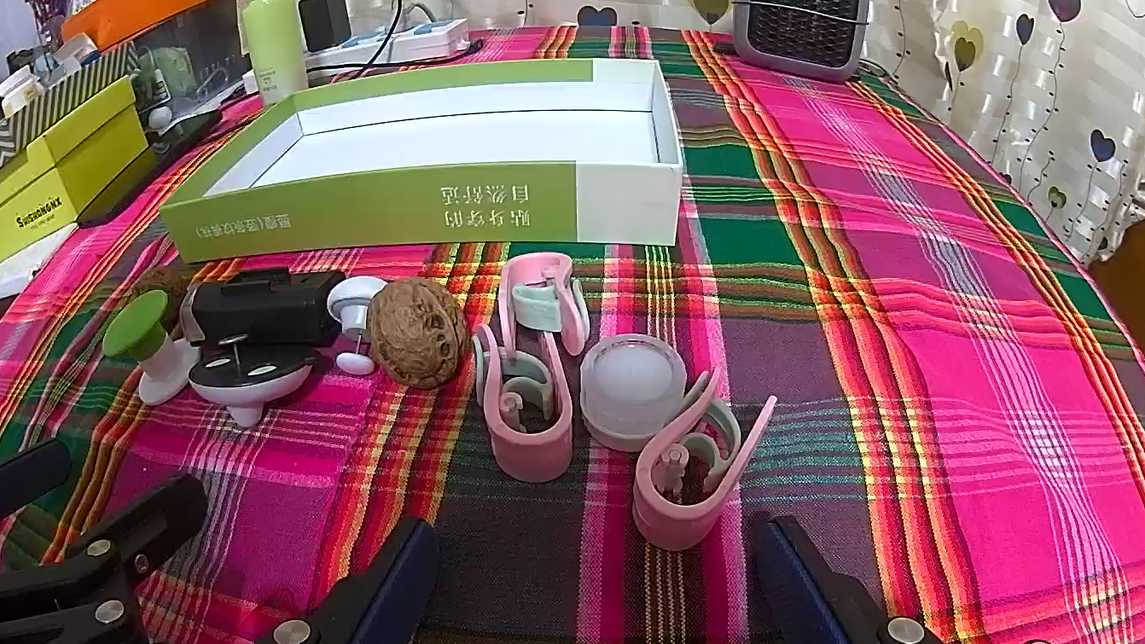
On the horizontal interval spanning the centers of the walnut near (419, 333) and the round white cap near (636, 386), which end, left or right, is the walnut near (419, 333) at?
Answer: Left
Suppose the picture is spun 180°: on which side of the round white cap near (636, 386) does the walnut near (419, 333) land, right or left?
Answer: Right
